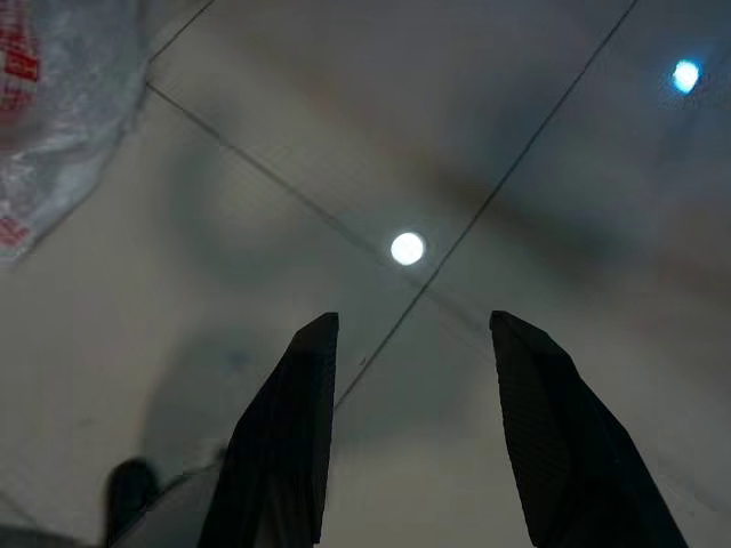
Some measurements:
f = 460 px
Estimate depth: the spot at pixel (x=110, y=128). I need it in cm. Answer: 69.8 centimeters
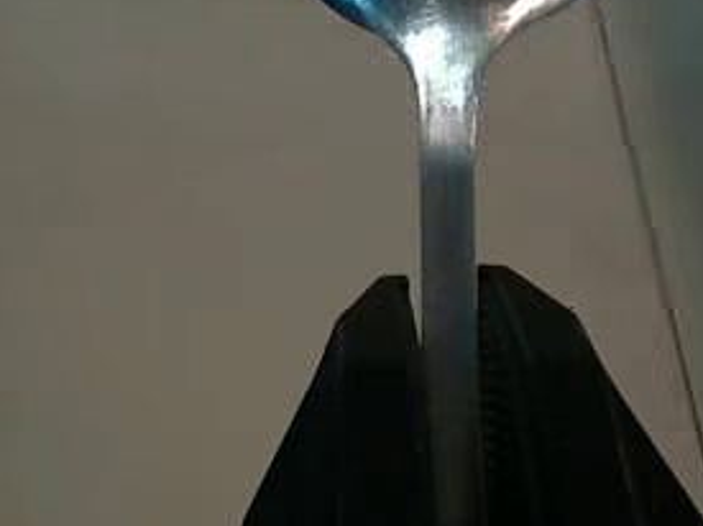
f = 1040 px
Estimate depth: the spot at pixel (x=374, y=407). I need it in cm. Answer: 8.4 centimeters
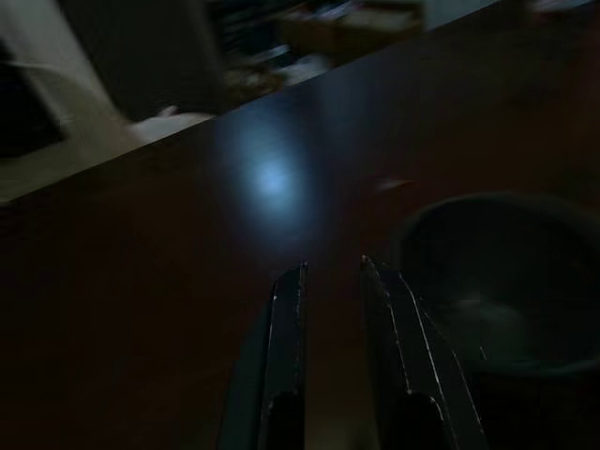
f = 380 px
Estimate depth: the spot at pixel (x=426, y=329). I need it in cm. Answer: 7.6 centimeters
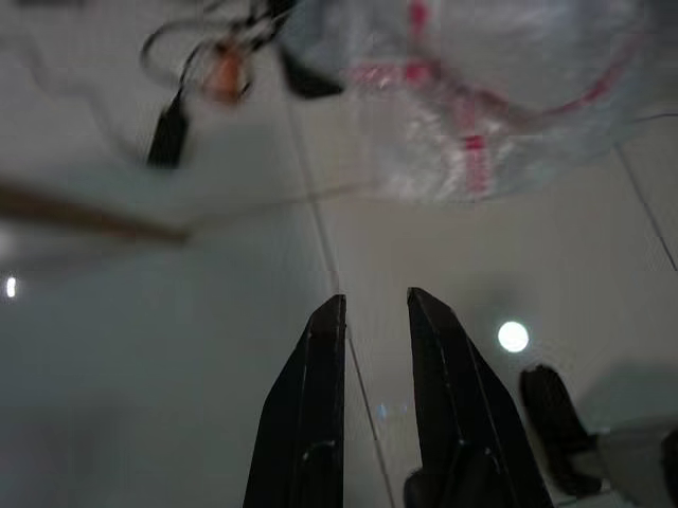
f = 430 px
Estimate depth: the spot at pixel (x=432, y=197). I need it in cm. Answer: 76.3 centimeters
